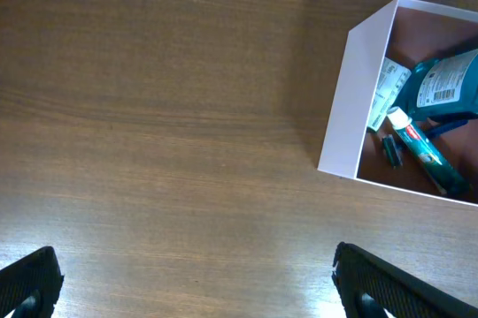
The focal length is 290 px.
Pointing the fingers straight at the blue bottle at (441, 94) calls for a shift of 262 mm to the right and 0 mm up.
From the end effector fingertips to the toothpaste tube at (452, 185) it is 422 mm.
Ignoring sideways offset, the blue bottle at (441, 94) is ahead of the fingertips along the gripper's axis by 240 mm.
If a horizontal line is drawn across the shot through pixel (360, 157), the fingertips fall below it.
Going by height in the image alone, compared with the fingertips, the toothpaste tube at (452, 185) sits higher.
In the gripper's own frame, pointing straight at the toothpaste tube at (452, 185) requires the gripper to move down.
